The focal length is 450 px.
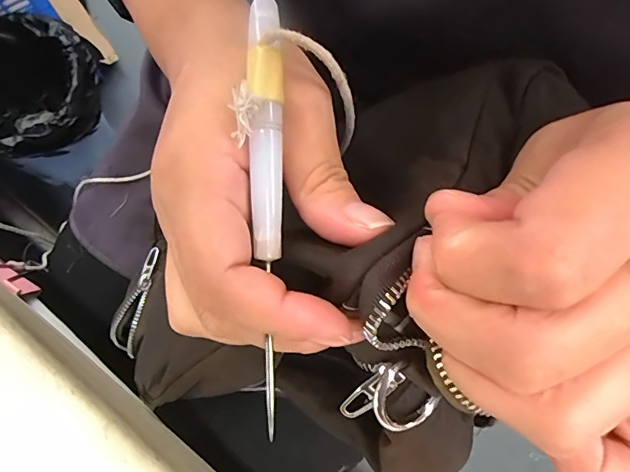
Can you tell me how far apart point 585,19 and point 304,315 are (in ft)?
0.44

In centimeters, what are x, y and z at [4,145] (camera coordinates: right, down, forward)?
(-52.3, -15.1, 72.5)

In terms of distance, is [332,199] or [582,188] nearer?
[582,188]

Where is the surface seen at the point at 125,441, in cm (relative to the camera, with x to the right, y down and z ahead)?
(-8.8, 9.5, 20.3)

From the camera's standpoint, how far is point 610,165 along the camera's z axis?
0.10m

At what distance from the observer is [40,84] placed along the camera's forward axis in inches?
37.93

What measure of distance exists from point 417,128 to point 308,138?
57mm

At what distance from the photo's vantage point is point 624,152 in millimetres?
103

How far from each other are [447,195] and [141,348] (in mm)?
227

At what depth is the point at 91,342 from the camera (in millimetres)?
326

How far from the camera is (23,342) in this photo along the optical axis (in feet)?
0.69

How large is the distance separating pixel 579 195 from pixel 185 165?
0.328 ft

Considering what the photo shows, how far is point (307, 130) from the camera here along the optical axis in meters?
0.15

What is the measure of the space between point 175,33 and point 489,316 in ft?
0.51

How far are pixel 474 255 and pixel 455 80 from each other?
10.5cm

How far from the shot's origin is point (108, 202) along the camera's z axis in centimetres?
34.8

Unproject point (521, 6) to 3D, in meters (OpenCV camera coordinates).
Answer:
(0.071, -0.080, 0.160)

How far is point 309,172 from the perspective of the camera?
0.14 meters

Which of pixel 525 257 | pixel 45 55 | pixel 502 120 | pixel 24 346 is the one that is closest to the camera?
pixel 525 257

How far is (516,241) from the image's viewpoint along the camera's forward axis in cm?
9.6

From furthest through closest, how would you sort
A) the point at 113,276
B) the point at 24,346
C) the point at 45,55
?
the point at 45,55 > the point at 113,276 > the point at 24,346

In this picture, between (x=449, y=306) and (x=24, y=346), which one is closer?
(x=449, y=306)
